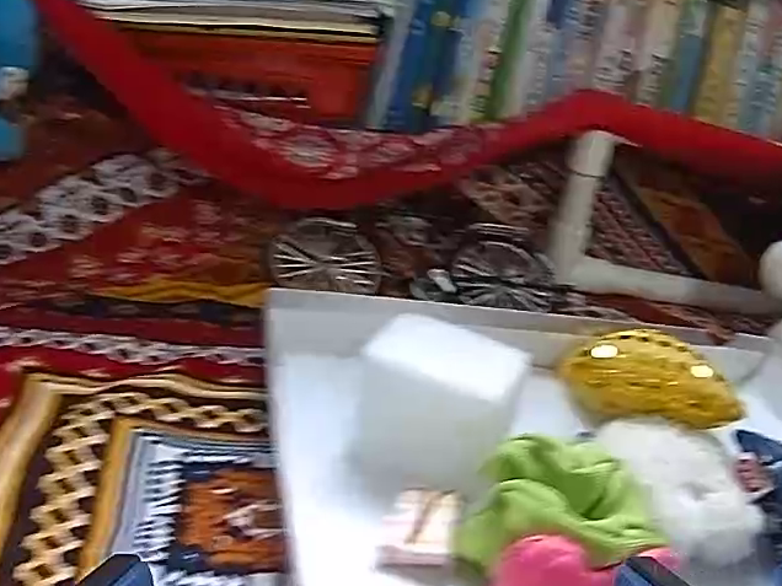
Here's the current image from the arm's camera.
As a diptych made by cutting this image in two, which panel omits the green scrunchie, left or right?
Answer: left
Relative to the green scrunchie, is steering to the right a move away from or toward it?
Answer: toward
